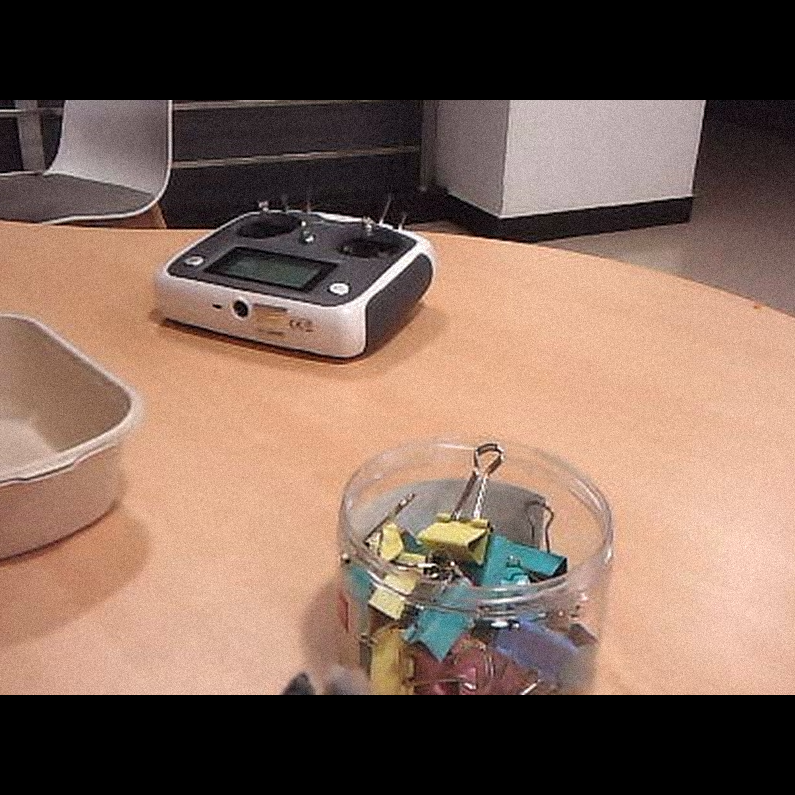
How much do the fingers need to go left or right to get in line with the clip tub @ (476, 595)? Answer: 32 millimeters right.
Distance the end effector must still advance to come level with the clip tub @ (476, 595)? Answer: Approximately 134 millimeters.
